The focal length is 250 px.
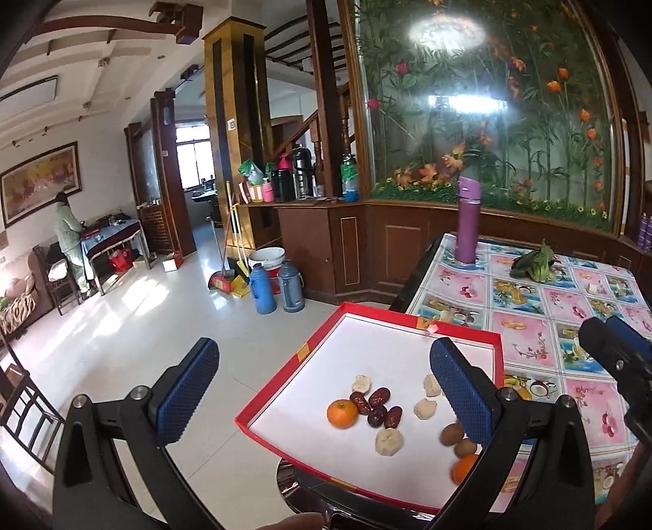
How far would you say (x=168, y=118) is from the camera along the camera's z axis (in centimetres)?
247.5

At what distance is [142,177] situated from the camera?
3335 mm

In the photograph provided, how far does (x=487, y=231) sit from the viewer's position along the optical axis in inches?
46.63

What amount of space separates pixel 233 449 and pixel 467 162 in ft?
6.150

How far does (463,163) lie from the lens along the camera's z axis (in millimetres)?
1184

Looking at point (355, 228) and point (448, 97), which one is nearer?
point (448, 97)

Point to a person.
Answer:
(71, 241)

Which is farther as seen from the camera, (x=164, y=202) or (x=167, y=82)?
(x=164, y=202)

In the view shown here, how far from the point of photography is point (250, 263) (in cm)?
184.4

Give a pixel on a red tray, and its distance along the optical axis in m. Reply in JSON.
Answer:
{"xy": [408, 323], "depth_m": 0.363}

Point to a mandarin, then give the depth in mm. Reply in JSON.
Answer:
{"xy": [342, 414], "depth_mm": 223}

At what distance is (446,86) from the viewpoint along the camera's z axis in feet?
3.348

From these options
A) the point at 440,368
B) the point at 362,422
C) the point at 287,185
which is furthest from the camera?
the point at 287,185

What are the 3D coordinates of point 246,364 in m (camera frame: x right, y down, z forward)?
(-0.436, 0.544, 1.312)

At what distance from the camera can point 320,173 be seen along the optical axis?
1.702 metres

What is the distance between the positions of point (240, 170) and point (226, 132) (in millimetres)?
432

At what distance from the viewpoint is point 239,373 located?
4.093ft

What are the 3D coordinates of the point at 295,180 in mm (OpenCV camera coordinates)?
(-202, -646, 1750)

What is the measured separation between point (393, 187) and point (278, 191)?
0.774 metres

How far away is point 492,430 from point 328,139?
5.504 feet
